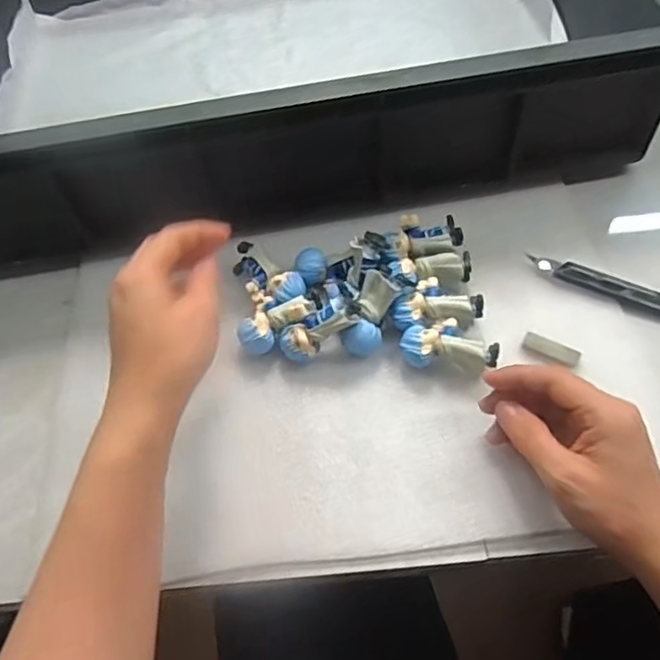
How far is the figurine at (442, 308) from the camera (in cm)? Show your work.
Endpoints: (390, 308), (484, 302)
True size ~ 6.6 cm
Size in pixels = sqrt((484 - 390)**2 + (308 - 302)**2) = 94 px
Focal length ~ 590 px
Distance from the camera = focal length * true size / size in pixels = 590 * 6.6 / 94 = 41.4 cm
